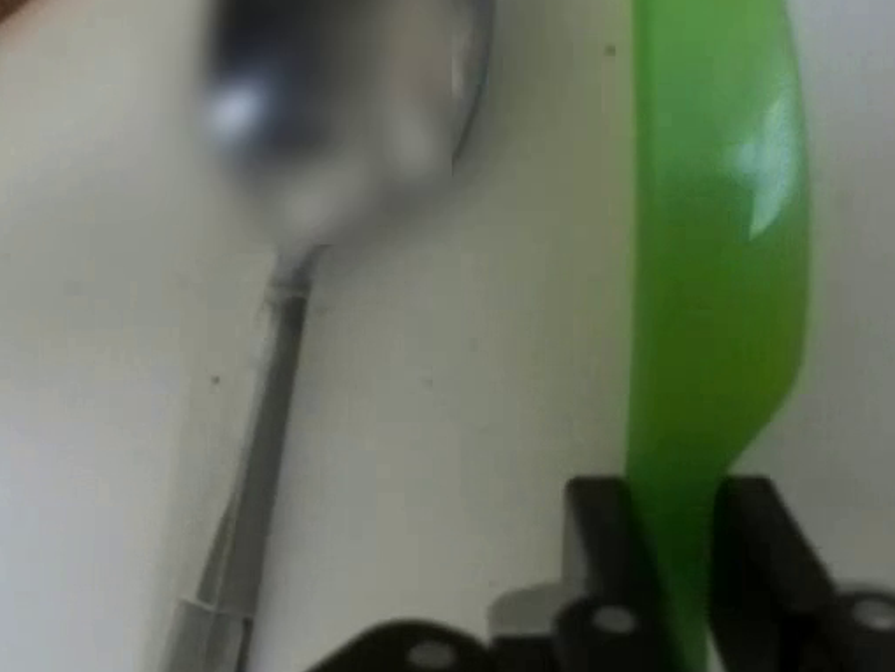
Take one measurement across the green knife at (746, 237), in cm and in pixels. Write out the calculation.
Real size ~ 2.1 cm
Opposite edges: (633, 237), (809, 237)
Size in the image = 809 - 633 = 176 px
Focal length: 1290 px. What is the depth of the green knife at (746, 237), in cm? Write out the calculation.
Distance = focal length * real size / size in the image = 1290 * 2.1 / 176 = 15.4 cm
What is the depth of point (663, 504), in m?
0.17
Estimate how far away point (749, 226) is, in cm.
15.2
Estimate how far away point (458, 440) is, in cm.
18.8
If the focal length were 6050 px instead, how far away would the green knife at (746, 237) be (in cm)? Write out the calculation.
Distance = focal length * real size / size in the image = 6050 * 2.1 / 176 = 72.2 cm
